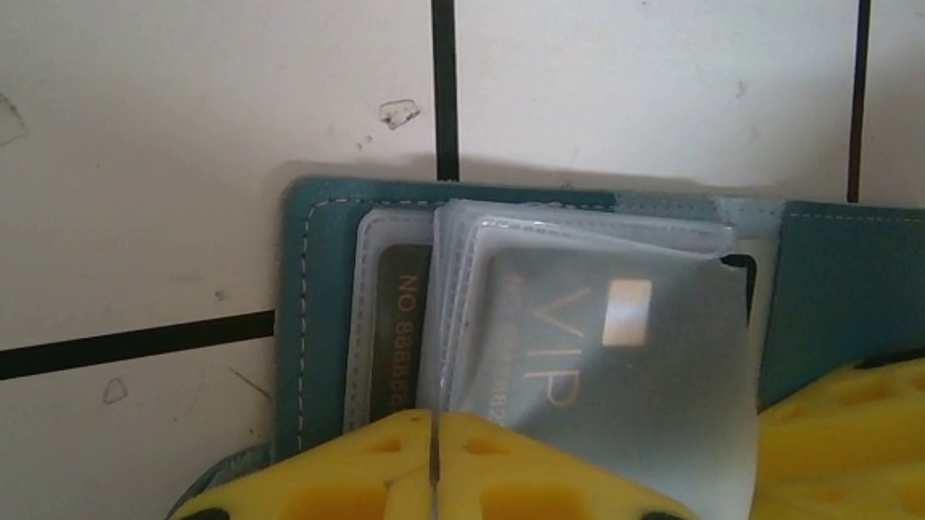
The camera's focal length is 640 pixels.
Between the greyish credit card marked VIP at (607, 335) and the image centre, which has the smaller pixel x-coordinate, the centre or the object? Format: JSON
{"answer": "the centre"}

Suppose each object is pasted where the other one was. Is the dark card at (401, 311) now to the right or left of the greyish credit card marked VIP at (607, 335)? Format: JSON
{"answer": "right"}

